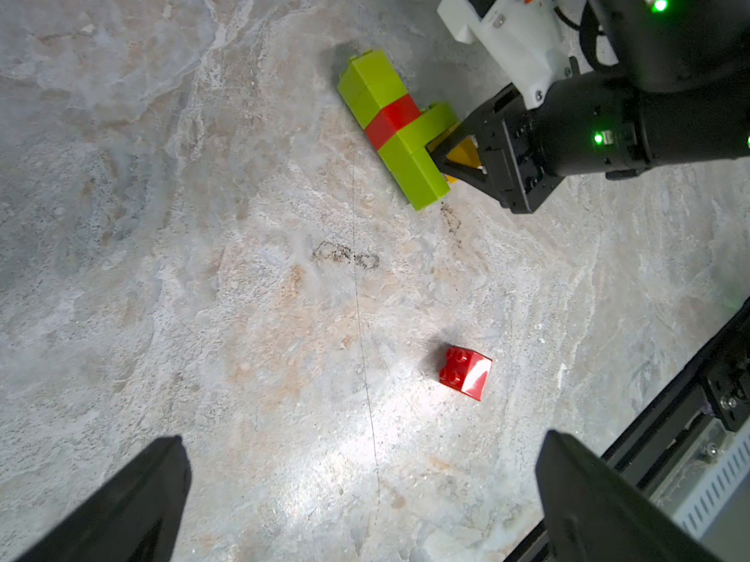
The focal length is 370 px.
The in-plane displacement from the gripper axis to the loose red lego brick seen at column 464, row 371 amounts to 8.0 cm right and 12.5 cm down.
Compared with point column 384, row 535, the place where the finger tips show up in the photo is higher.
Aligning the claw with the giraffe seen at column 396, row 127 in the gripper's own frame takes 2.8 cm right and 3.3 cm up.
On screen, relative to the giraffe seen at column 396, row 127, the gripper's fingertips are lower.
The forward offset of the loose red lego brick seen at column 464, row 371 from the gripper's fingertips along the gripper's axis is 15.0 cm.
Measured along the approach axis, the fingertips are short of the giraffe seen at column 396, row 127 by 23.0 cm.
